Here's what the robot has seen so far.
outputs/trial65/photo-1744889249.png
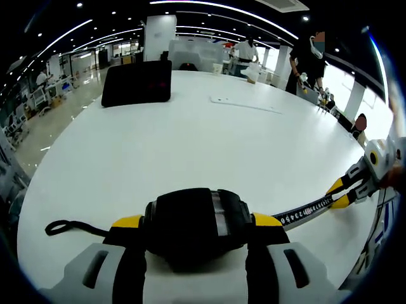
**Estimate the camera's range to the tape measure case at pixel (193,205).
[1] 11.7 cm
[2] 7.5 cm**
2

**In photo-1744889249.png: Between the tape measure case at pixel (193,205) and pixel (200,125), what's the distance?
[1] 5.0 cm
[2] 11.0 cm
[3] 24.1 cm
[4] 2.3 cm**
3

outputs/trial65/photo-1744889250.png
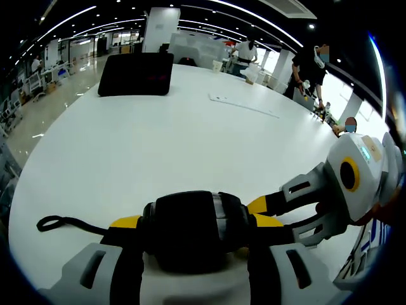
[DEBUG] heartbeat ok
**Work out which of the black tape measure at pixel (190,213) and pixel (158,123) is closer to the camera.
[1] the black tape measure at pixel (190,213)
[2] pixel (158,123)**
1

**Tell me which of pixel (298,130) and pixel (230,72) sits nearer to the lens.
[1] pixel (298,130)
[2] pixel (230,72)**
1

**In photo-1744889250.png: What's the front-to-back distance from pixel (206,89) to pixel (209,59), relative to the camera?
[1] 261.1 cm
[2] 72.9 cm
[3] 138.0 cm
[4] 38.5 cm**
4

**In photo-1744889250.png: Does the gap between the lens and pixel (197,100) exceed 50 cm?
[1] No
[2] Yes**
1

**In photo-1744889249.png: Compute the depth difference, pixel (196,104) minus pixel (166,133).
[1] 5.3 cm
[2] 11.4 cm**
2

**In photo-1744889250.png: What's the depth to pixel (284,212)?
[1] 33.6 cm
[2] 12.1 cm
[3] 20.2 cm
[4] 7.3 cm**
2

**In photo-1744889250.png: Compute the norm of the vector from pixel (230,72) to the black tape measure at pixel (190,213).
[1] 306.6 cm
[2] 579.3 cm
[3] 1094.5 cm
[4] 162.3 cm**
1

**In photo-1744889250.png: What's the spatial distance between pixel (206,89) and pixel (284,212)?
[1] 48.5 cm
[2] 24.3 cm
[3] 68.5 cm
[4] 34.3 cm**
1

